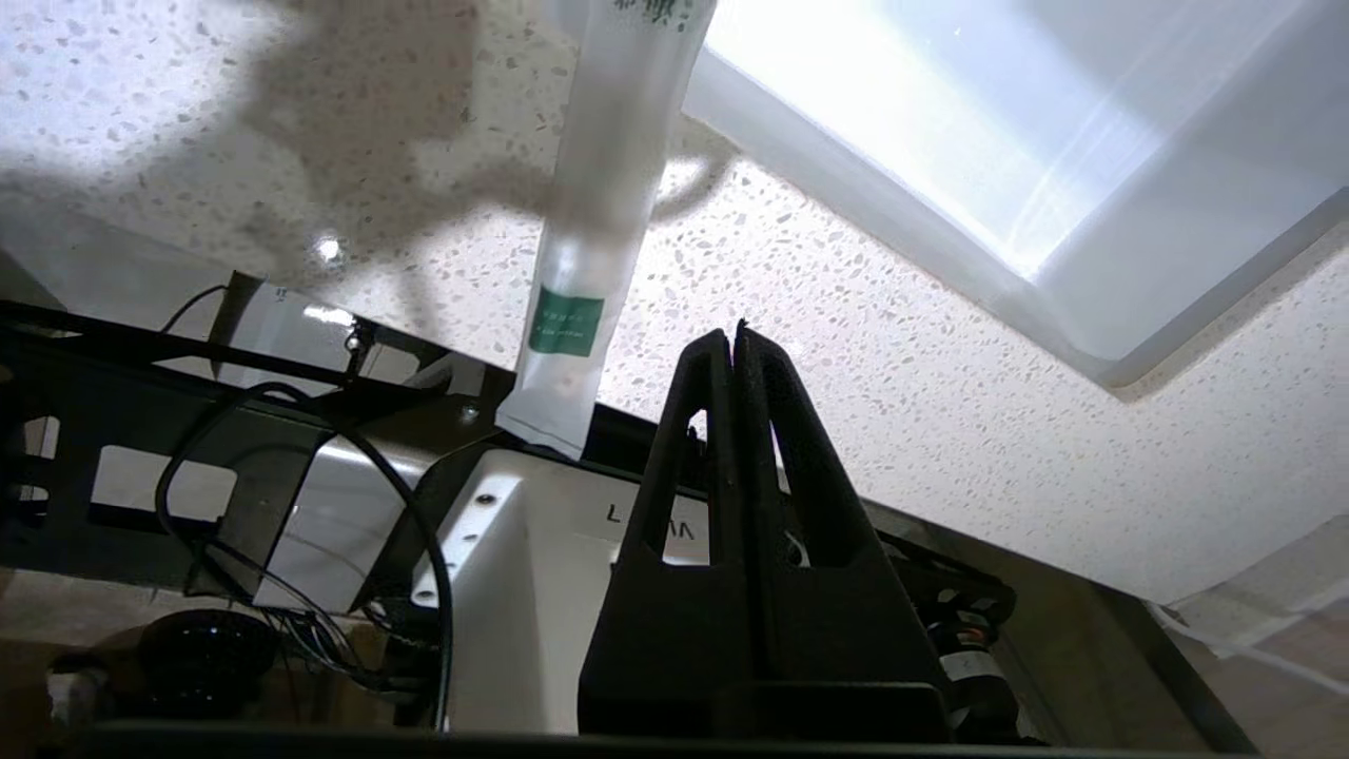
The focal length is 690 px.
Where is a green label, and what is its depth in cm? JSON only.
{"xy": [564, 328], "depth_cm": 26.7}
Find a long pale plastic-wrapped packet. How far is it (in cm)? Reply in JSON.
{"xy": [644, 35], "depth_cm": 20.3}
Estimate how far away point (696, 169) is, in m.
0.251
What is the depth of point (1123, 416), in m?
0.404
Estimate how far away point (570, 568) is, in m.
0.346
